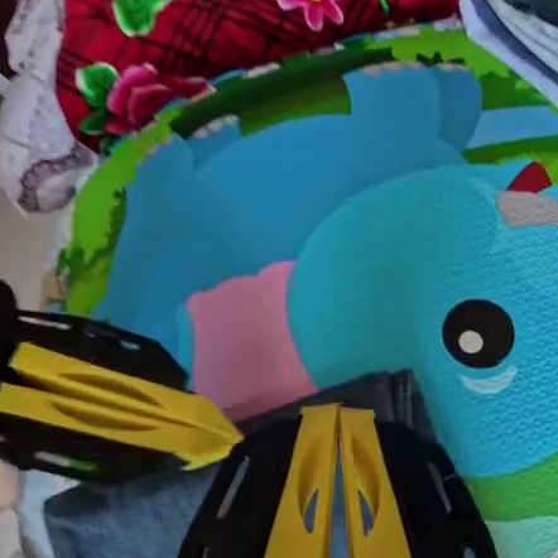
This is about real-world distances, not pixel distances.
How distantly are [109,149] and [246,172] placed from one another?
0.997 ft

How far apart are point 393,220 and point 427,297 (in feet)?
0.28

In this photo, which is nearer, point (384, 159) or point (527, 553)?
point (527, 553)

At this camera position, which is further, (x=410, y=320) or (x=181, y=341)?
(x=181, y=341)

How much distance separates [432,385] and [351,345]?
0.244ft

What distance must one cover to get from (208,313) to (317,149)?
0.711 feet

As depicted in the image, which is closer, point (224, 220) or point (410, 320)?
point (410, 320)

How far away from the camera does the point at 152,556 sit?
22.0 centimetres

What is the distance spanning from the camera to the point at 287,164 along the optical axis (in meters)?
0.41

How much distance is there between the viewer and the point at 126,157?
543mm

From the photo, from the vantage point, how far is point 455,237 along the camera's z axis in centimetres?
30.0

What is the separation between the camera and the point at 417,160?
354 millimetres

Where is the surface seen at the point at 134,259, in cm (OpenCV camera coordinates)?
(-17.7, -3.2, 43.3)

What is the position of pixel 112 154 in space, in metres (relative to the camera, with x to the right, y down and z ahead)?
(-0.271, -0.221, 0.565)

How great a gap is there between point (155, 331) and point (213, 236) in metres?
0.12

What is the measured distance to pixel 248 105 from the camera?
48.5 cm

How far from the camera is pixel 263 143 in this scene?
0.44 metres

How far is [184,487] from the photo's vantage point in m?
0.22

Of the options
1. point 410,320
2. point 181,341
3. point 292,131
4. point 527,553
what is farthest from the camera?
point 292,131

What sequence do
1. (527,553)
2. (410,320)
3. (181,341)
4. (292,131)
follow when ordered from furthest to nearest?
(292,131)
(181,341)
(410,320)
(527,553)

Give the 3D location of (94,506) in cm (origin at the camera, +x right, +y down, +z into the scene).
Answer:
(-18.2, 18.9, 25.5)

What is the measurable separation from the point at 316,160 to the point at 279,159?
4.4 cm

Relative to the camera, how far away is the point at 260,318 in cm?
32.7
